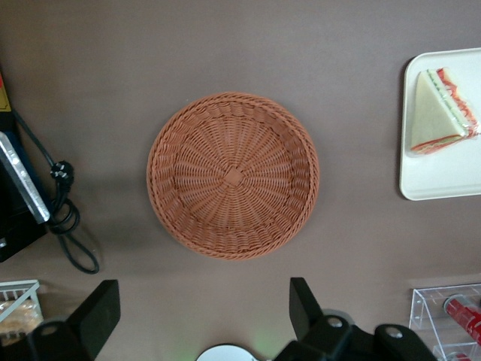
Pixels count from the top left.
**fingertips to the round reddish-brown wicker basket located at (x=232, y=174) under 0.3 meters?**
No.

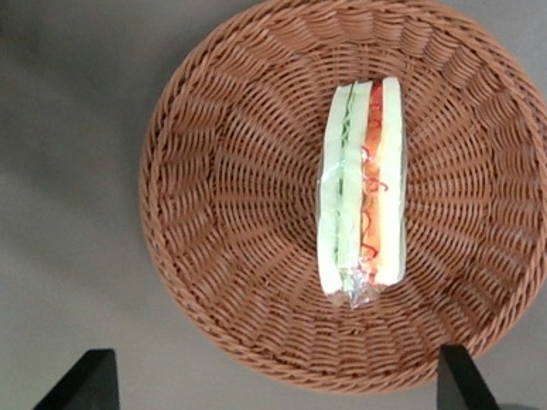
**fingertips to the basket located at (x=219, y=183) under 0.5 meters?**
Yes.

